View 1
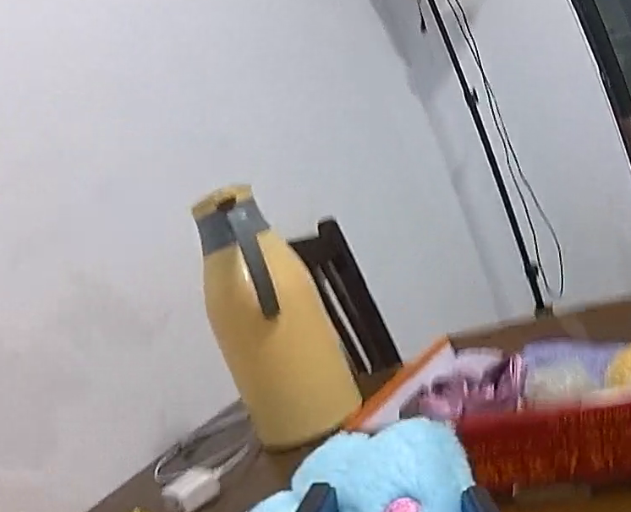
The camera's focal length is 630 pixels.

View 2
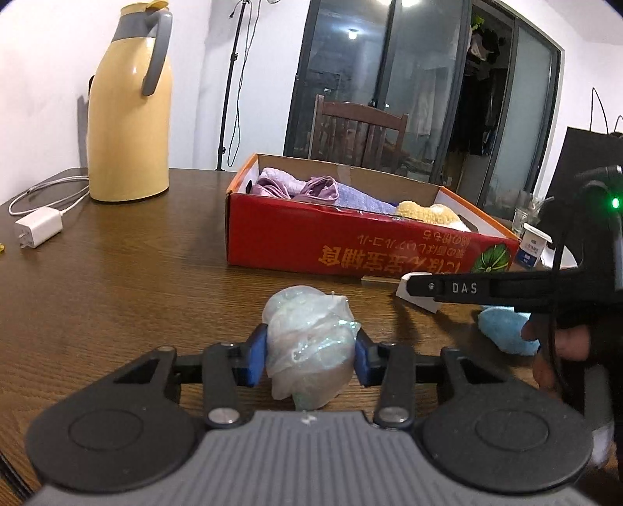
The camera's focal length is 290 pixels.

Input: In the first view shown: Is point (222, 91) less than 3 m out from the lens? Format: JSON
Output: {"result": true}
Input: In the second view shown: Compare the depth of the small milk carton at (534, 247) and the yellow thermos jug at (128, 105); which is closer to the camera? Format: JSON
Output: {"result": "yellow thermos jug"}
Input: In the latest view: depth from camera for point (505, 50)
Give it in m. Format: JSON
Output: {"result_m": 1.82}
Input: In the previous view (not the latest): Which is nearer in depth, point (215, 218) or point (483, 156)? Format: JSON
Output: {"result": "point (215, 218)"}
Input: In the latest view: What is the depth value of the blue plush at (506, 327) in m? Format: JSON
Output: {"result_m": 0.21}
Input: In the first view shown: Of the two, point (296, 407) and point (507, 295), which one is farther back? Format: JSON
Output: {"result": "point (507, 295)"}
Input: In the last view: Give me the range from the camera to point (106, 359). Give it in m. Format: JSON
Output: {"result_m": 0.14}
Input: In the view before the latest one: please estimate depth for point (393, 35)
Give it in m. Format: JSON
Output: {"result_m": 2.07}
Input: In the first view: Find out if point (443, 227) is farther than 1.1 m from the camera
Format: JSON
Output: {"result": true}
